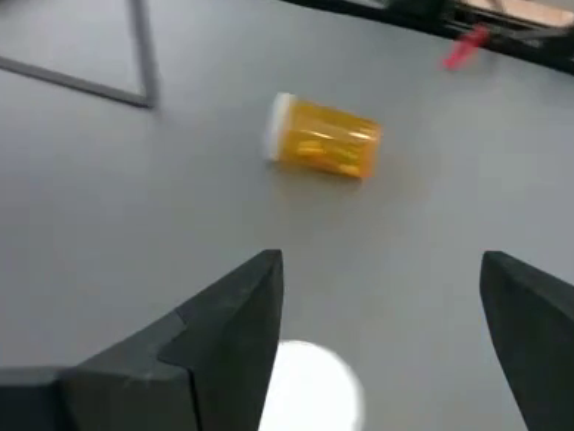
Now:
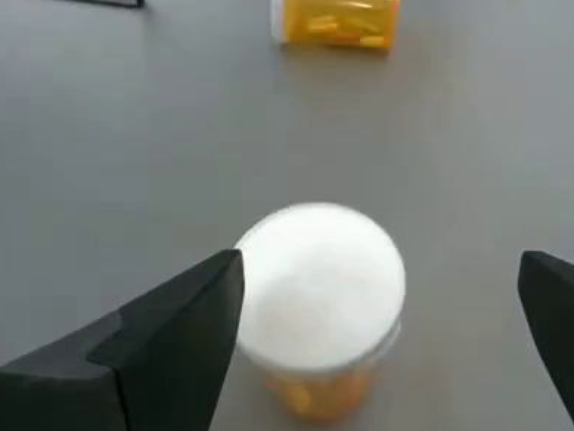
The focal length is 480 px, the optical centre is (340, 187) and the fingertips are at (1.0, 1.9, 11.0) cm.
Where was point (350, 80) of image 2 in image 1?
[327, 200]
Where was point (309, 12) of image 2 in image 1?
[299, 138]
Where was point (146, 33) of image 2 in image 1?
[152, 132]
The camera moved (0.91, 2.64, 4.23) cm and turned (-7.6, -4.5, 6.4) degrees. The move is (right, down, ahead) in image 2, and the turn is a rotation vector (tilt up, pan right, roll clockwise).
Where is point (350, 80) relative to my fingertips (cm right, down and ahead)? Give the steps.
Match in image 1: (327, 200)
Lens distortion: small
With the camera's turn undone = (327, 200) rotated by (7.6, 4.5, -6.4) degrees = (363, 135)
Disparity in y = 135 - 80 = 55 px
Pixels from centre = 135 - 187 = -52 px
Depth = (focal length * move down - pixels from centre * move ahead) / disparity = (480 * 2.64 - (-52) * 4.23) / 55 = (1267.2 - (-219.96)) / 55 = 1487.16 / 55 = 27.0 cm
Right of the camera = (x - centre x) * depth / focal length = (350 - 340) * 27.0 / 480 = 0.6 cm
Down from the camera = (y - centre y) * depth / focal length = (80 - 187) * 27.0 / 480 = -6.0 cm
Offset = (right, down, depth) - fingertips = (0.6, -6.0, 27.0) - (1.0, 1.9, 11.0) = (-0.4, -7.9, 16.0) cm
Between the fingers? no
